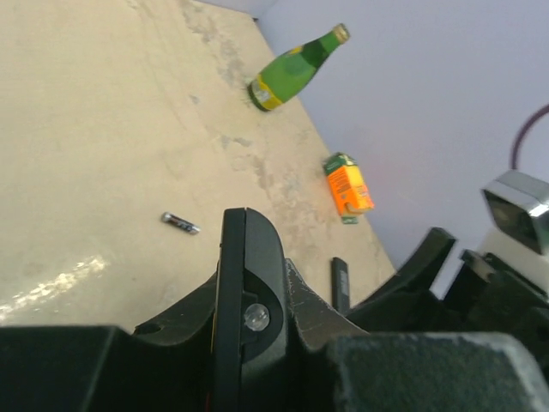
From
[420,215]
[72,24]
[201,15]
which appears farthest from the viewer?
[420,215]

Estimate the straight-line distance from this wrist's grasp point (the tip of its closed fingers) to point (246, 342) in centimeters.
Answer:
8.7

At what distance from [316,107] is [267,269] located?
0.762m

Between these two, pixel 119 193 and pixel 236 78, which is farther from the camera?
pixel 236 78

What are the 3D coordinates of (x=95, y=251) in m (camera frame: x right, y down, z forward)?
(-0.157, 0.036, 0.282)

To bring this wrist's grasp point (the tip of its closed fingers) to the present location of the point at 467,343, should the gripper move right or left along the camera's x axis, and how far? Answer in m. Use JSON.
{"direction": "right", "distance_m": 0.027}

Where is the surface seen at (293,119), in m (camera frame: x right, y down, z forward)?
(0.028, -0.182, 0.684)

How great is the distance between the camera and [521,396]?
3.0 cm

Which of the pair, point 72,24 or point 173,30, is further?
point 173,30

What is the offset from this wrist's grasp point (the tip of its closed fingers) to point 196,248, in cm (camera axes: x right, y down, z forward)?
(-8.4, 1.9, 21.7)

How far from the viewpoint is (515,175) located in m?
0.207

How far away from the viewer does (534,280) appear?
0.203 metres

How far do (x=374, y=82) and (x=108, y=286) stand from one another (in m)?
0.645

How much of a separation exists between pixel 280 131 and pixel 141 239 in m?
0.371

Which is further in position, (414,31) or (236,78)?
(414,31)

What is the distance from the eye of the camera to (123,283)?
289 mm

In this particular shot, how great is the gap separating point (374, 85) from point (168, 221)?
0.557 meters

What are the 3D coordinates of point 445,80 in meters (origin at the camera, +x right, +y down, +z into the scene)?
(0.325, -0.252, 0.650)

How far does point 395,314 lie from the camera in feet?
0.851

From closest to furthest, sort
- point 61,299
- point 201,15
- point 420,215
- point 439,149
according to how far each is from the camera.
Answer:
point 61,299 → point 201,15 → point 439,149 → point 420,215

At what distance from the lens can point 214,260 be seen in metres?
0.379

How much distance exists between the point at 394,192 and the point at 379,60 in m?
0.288

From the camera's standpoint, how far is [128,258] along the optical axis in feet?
0.992

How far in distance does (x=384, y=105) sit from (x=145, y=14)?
1.600 ft

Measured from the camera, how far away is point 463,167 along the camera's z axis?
689 mm

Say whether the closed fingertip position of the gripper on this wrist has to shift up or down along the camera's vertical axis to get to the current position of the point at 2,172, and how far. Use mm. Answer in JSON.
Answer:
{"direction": "up", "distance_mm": 52}

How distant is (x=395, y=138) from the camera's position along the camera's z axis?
0.729 m
